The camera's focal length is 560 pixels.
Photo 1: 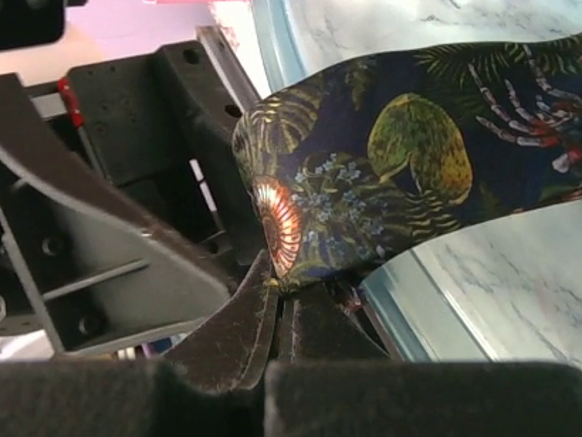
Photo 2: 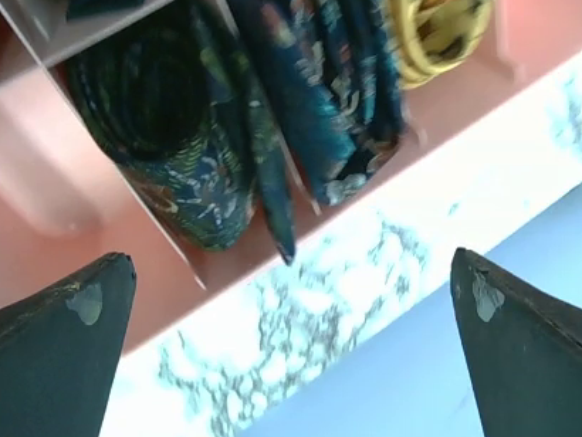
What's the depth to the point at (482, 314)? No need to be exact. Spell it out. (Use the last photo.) Twelve centimetres
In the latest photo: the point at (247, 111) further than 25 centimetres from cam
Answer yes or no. No
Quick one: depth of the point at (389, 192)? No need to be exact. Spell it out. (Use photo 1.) Ten centimetres
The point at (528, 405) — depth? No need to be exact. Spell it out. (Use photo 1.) Three centimetres
